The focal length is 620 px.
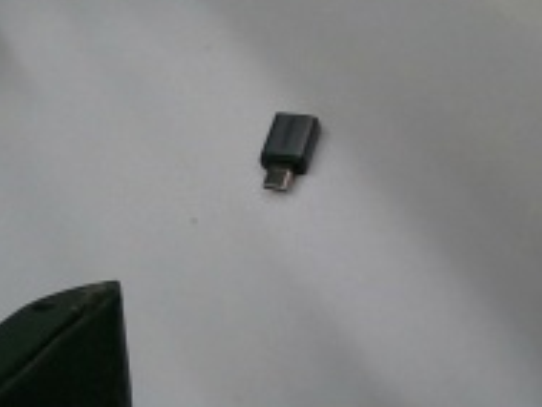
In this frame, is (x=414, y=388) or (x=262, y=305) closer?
(x=414, y=388)

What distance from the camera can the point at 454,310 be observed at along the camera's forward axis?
0.160 meters

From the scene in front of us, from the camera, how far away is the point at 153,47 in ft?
0.802

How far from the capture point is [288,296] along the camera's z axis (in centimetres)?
17.5

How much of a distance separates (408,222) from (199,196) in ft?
0.218

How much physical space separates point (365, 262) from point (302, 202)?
29mm

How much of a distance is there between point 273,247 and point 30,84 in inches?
4.78

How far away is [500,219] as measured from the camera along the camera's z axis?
0.172m

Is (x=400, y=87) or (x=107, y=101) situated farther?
(x=107, y=101)

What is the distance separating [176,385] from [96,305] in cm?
9.2

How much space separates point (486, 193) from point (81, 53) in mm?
160

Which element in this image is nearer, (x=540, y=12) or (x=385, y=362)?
(x=385, y=362)

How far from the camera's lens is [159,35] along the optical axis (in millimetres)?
247

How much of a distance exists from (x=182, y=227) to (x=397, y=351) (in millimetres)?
77

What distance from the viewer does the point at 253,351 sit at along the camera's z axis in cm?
16.8

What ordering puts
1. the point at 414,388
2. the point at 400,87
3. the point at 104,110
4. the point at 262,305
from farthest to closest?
the point at 104,110 → the point at 400,87 → the point at 262,305 → the point at 414,388

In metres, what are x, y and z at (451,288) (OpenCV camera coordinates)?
(0.049, 0.023, 0.164)

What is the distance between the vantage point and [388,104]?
204 mm

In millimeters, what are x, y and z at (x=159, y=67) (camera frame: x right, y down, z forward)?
(-39, -48, 237)

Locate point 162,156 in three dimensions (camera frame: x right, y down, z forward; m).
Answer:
(-0.035, -0.015, 0.214)

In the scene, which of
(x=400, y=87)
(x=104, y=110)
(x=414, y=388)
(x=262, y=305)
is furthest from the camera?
(x=104, y=110)

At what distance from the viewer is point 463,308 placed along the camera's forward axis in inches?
6.30

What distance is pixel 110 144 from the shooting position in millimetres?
222
